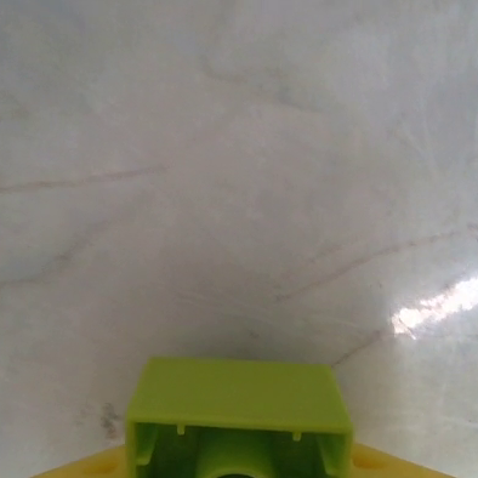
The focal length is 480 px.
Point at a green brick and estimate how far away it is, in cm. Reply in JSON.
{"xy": [238, 444], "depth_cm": 7.7}
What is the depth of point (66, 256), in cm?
8.8
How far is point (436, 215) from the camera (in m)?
0.083
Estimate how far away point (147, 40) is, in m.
0.077
